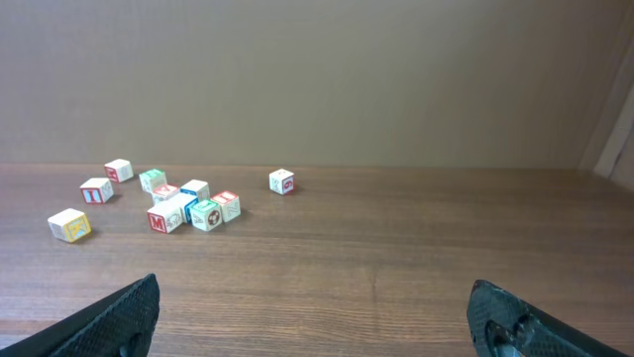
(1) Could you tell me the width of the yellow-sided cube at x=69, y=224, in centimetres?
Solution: around 4.5 cm
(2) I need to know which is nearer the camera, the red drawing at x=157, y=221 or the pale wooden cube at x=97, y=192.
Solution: the red drawing
